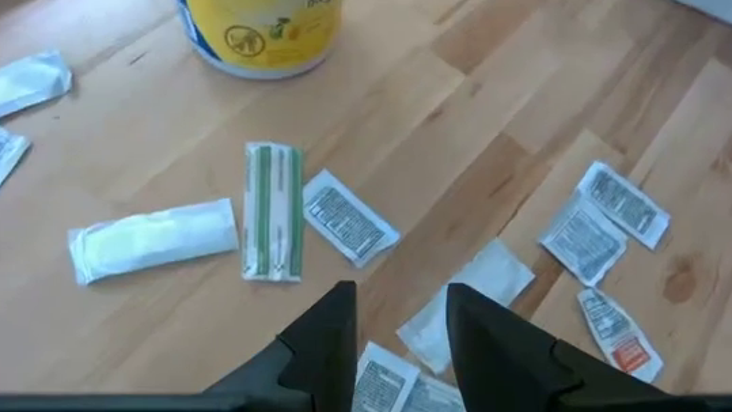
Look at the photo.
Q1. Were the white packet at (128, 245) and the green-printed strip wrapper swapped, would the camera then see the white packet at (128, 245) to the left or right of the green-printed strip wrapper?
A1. Right.

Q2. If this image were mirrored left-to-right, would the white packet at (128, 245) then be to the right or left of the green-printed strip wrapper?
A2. Right.

